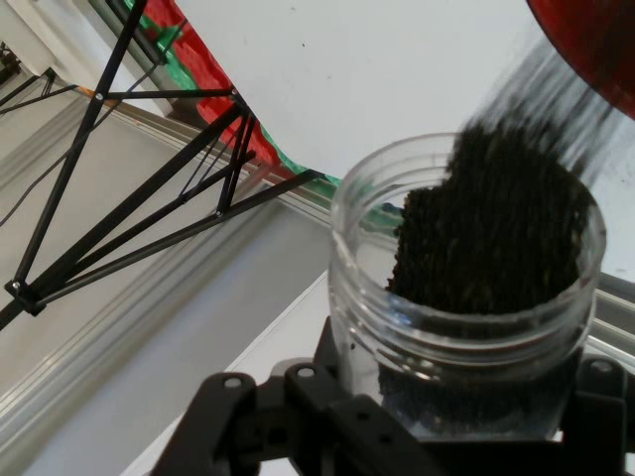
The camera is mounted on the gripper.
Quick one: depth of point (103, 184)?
1.650 m
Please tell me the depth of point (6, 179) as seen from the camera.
2.109 m
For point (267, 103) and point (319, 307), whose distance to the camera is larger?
point (319, 307)
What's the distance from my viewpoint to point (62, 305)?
1.202 m
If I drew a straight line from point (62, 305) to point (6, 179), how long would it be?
1.126 m
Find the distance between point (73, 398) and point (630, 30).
1.032 m
